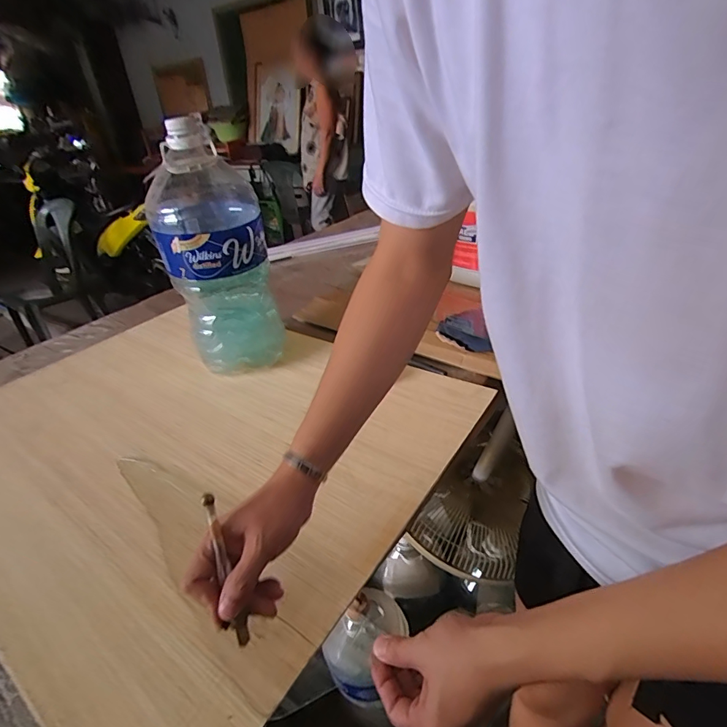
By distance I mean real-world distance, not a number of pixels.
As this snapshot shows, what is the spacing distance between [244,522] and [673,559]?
1.093ft

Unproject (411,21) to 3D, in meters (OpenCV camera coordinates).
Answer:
(0.026, -0.184, 0.232)

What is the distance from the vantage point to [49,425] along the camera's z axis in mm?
712

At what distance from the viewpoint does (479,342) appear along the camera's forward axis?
75.1 cm

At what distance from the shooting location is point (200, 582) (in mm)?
354

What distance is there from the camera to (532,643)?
0.947 feet

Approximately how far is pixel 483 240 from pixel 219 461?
1.590ft

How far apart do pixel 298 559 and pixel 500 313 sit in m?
0.341

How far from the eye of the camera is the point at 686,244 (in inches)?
6.63

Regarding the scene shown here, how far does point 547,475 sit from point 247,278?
551 millimetres

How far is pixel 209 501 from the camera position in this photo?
0.370 meters

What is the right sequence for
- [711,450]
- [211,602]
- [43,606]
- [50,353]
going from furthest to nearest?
1. [50,353]
2. [43,606]
3. [211,602]
4. [711,450]

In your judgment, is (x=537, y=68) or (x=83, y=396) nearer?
(x=537, y=68)

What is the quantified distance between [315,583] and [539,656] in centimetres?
23.4

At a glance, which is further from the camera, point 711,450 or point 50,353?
point 50,353

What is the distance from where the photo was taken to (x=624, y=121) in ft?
0.552

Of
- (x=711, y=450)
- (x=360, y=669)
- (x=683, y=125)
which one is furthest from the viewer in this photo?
(x=360, y=669)

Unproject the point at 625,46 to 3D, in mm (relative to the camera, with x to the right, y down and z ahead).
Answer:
(96, -116, 158)

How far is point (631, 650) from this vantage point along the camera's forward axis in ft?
0.841

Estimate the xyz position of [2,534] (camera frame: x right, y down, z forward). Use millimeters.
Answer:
(-446, 211, 533)

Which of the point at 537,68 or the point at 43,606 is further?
the point at 43,606

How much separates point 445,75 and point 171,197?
516 mm

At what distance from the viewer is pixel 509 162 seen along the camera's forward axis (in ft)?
0.760
